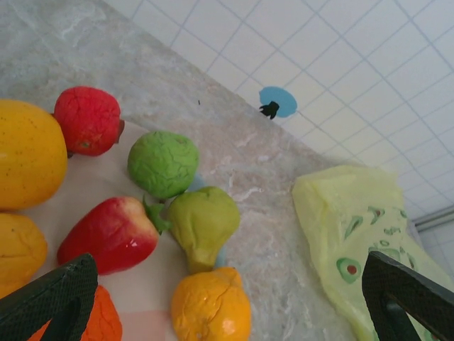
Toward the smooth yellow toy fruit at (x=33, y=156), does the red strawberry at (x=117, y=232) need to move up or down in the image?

up

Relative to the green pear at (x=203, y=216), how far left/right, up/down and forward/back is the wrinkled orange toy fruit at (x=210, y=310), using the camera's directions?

0.3 in to the right, then 2.5 in down, then 1.9 in back

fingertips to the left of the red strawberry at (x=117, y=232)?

no

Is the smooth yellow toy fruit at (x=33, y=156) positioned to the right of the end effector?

no

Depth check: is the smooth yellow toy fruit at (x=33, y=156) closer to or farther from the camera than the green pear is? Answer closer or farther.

closer

